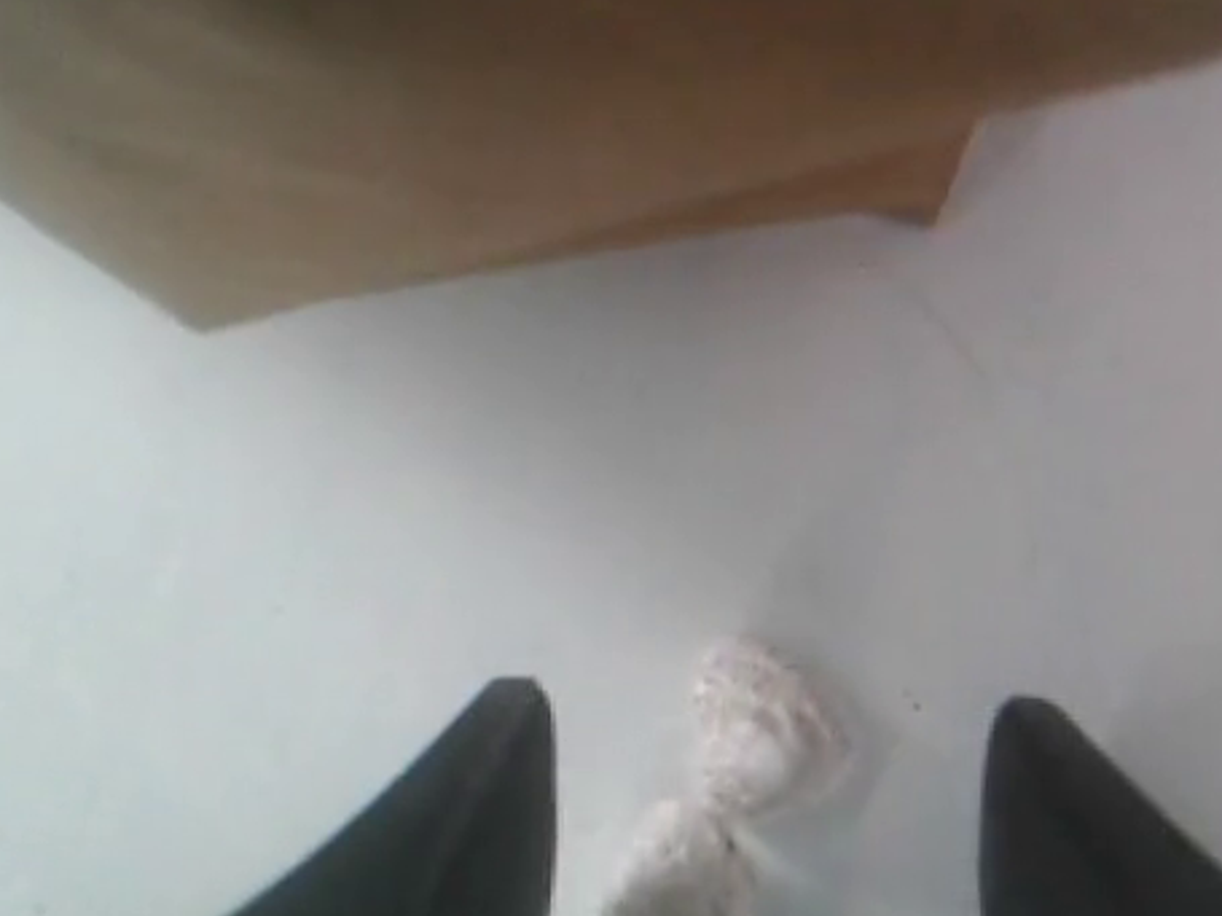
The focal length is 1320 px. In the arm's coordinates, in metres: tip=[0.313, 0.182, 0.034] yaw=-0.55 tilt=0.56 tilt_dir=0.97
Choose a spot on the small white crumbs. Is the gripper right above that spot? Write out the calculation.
Small white crumbs: pixel (688, 879)
Spot straight below the gripper: (765, 797)
Error right in the picture ≈ -0.008 m
Error up in the picture ≈ -0.007 m
Picture right, in the arm's axes = (cos(yaw), sin(yaw)) = (cos(-0.55), sin(-0.55)) = (0.853, -0.523)
Picture up, in the arm's axes = (-sin(yaw), cos(yaw)) = (0.523, 0.853)
Move = error right * picture right + error up * picture up = -0.008 * (0.853, -0.523) + (-0.007) * (0.523, 0.853) = (-0.010, -0.002) m
Goal = tip + move = (0.313, 0.182) + (-0.010, -0.002) = (0.303, 0.180) m
Distance to move = sqrt((-0.010)^2 + (-0.002)^2) = 0.010 m
Lined up (within 0.02 m)? 0.010 < 0.02, so yes
